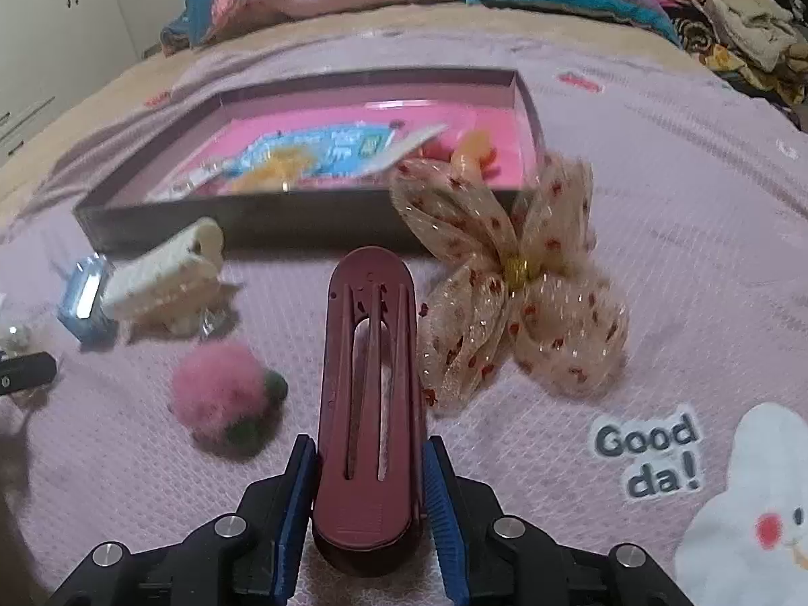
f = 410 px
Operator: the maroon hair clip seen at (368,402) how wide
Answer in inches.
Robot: approx. 1.2 in
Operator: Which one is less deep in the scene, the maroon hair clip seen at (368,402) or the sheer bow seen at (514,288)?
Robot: the maroon hair clip
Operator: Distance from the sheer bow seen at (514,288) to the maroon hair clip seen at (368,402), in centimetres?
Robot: approx. 7.2 cm
